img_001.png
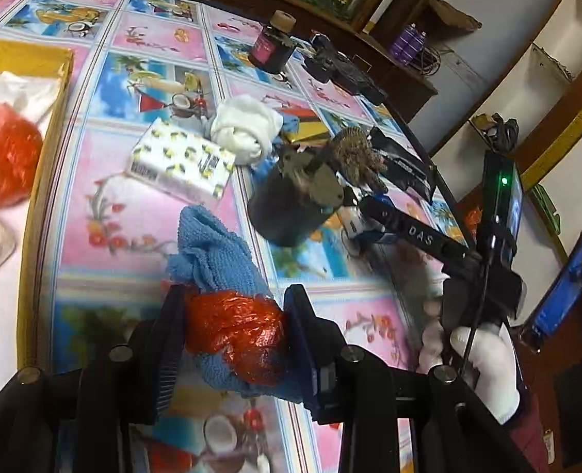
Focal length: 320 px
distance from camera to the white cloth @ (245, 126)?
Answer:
238 millimetres from the camera.
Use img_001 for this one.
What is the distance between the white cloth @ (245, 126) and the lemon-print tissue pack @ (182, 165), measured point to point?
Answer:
It's about 63 millimetres.
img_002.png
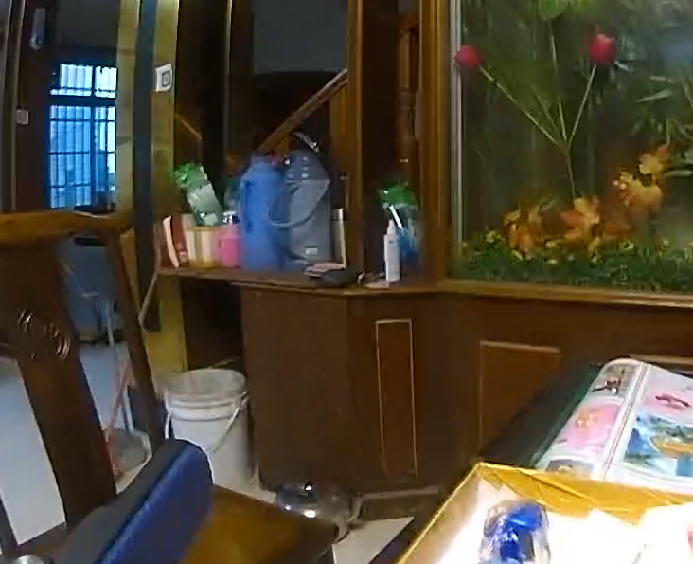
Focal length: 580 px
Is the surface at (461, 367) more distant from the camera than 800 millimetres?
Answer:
Yes.
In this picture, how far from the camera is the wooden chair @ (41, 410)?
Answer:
The wooden chair @ (41, 410) sits about 820 millimetres away.
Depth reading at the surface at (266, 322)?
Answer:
Estimated at 1755 millimetres.
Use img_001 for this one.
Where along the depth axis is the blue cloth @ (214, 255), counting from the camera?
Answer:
Roughly 111 millimetres from the viewpoint.
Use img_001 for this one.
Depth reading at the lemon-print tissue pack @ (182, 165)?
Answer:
It's 207 millimetres away.
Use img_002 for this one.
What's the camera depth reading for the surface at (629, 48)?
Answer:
The surface at (629, 48) sits about 1271 millimetres away.
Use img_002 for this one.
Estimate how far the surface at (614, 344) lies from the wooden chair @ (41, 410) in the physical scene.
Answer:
Estimated: 1274 millimetres.
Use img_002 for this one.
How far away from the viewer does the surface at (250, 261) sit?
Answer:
I'd say 1830 millimetres.
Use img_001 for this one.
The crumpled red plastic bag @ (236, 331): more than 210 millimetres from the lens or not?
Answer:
No.
